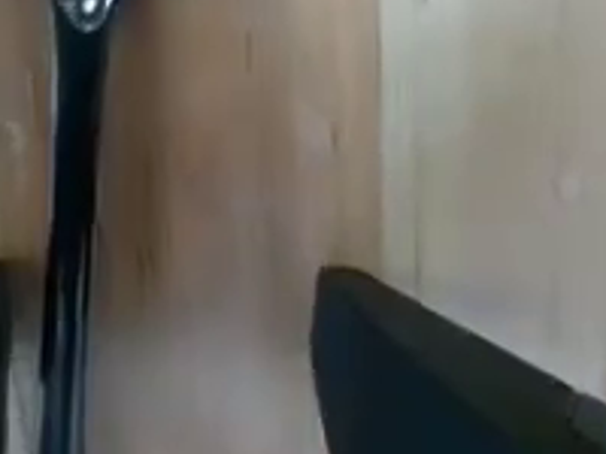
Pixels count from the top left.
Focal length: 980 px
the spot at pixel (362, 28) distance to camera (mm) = 86
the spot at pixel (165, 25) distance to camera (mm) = 83
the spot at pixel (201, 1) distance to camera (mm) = 83
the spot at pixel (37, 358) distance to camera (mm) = 92
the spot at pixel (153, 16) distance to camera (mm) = 83
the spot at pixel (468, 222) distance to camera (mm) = 98
